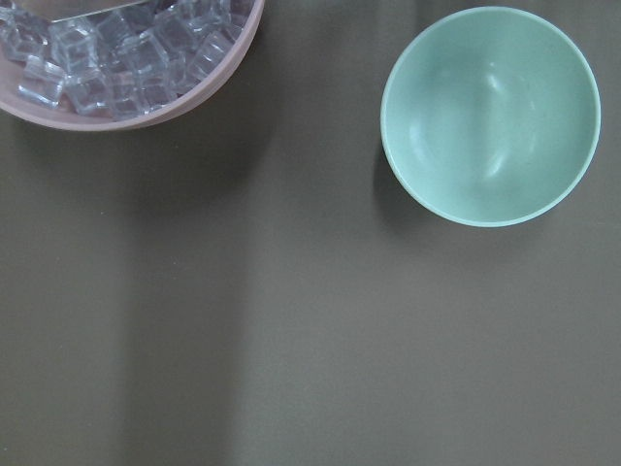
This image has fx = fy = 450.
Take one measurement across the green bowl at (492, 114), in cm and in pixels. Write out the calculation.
Physical size ~ 13.7 cm
Opposite edges: (381, 116), (600, 116)
Size in the image = 600 - 381 = 219 px
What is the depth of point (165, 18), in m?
0.272
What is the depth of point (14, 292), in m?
0.344
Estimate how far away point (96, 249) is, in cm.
34.2
